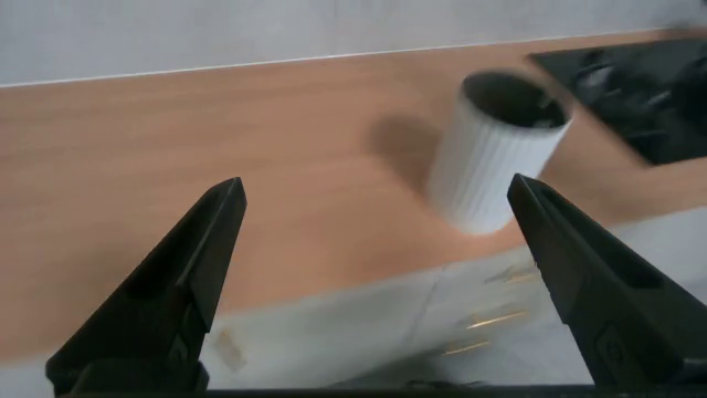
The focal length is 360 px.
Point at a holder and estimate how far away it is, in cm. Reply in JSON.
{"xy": [493, 166], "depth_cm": 44.0}
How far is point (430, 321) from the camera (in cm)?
78.7
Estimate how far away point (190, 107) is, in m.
0.713
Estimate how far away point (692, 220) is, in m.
0.612
